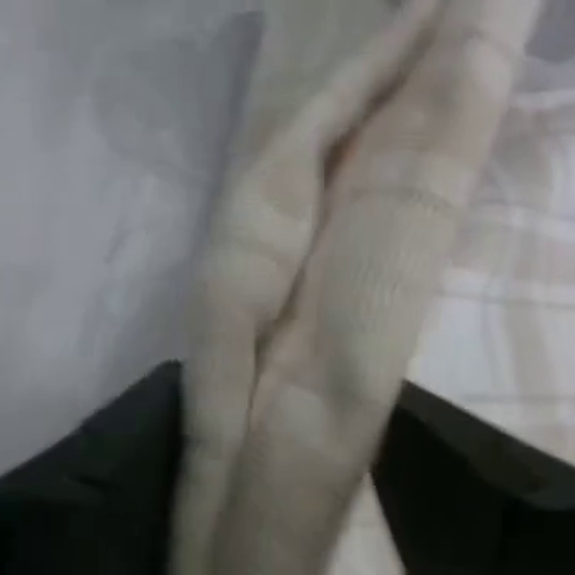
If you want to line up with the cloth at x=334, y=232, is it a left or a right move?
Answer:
right
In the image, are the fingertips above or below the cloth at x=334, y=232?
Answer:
below
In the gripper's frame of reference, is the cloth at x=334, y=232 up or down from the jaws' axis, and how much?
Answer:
up 2.8 cm
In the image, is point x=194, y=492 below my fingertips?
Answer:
yes
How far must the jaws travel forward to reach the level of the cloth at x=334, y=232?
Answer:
about 1.4 cm
